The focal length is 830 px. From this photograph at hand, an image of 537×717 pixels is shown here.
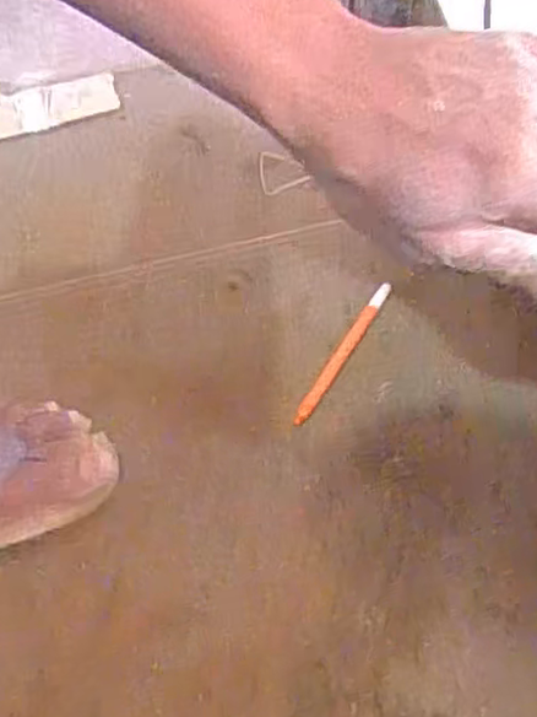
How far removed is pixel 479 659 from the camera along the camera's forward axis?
0.52 metres

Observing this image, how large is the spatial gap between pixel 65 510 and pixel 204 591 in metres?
0.11

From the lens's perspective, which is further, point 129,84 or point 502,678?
point 129,84

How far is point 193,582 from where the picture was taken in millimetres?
578

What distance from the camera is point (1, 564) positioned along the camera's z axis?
57.9cm

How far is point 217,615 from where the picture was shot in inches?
22.39

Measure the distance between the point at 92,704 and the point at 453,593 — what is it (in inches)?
9.32

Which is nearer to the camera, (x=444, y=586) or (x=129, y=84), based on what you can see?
(x=444, y=586)

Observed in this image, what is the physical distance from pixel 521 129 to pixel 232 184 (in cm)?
46.4

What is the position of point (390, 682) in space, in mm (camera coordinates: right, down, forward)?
(78, 203, 532)

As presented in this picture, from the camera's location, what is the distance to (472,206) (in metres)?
0.29

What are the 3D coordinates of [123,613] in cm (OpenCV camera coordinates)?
(-9.3, 16.6, 57.2)

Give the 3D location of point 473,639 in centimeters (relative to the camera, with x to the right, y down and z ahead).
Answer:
(13.2, 17.8, 53.0)

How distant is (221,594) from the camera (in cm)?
57.4

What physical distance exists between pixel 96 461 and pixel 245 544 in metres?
0.12

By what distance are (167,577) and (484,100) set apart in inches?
15.93

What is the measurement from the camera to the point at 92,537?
1.931 feet

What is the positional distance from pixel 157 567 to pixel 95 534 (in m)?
0.05

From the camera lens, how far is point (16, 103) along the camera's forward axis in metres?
0.76

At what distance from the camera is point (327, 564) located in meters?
0.57
